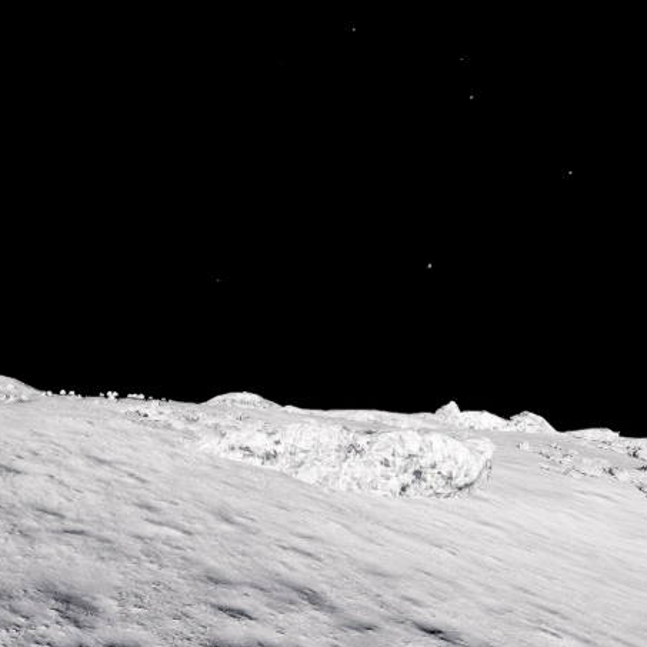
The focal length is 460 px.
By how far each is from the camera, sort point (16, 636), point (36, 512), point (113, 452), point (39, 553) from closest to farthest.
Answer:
1. point (16, 636)
2. point (39, 553)
3. point (36, 512)
4. point (113, 452)

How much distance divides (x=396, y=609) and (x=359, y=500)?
759 centimetres

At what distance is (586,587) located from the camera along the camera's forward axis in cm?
1256

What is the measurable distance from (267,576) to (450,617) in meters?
3.62

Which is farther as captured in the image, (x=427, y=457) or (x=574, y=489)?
(x=574, y=489)

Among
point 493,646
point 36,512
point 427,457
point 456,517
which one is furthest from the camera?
point 427,457

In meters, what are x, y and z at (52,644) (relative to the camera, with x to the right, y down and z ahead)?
(-3.08, 3.68, 4.50)

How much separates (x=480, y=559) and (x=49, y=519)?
1130 centimetres

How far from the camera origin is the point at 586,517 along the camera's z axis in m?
19.7

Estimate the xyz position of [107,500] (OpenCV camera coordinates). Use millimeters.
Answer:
(-5392, 4497, 10448)

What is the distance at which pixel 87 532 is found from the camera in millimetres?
8259

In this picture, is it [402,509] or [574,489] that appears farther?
[574,489]

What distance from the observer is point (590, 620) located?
10342mm

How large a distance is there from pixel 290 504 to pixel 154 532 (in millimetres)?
5357

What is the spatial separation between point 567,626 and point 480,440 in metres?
14.0

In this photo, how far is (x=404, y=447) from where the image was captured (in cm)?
1765

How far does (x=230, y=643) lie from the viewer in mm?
5545

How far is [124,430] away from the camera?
18.7 metres

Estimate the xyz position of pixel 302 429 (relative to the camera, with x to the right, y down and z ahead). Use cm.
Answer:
(-94, 451, 1830)

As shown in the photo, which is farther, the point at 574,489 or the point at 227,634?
the point at 574,489

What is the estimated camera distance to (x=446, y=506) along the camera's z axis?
57.1ft

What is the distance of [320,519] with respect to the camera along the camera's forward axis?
1296cm

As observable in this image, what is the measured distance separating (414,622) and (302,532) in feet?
13.8
